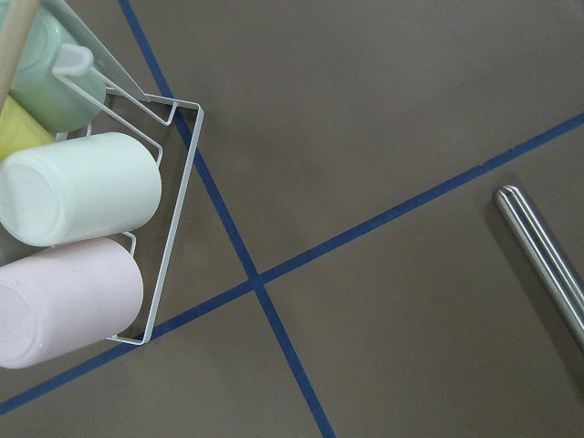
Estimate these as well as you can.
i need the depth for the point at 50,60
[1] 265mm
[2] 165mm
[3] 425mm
[1]
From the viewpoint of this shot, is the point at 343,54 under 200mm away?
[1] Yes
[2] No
[2]
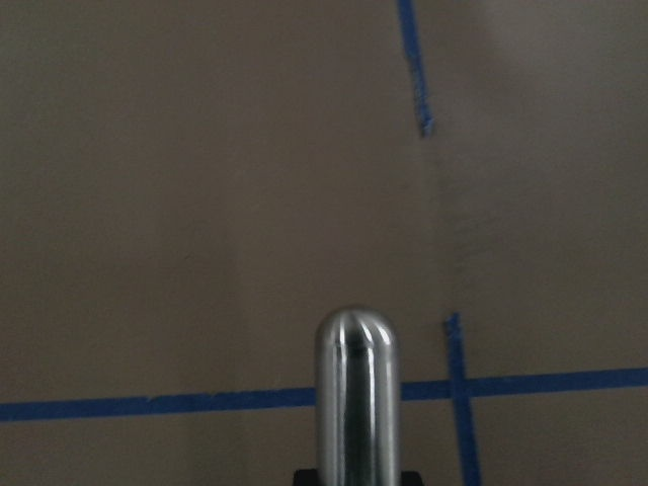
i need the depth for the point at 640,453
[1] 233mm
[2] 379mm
[1]
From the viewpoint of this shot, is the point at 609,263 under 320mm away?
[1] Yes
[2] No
[1]
